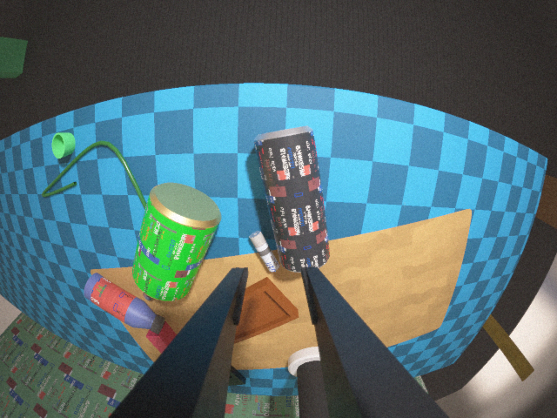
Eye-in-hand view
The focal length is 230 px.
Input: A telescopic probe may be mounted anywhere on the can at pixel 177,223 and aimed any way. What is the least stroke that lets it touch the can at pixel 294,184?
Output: 4.6cm
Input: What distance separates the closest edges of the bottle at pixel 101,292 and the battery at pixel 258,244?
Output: 18.9cm
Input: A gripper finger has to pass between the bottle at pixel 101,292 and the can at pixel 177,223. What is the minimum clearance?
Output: 9.4cm
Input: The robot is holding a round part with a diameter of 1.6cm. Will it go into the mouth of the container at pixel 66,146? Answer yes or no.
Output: yes
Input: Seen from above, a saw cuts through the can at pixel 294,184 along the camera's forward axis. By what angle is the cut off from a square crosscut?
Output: 79°
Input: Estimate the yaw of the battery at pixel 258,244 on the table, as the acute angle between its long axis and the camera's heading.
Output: 25°
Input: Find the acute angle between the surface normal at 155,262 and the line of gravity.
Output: 3°
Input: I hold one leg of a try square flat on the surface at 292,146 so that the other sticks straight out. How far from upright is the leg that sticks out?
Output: 12°
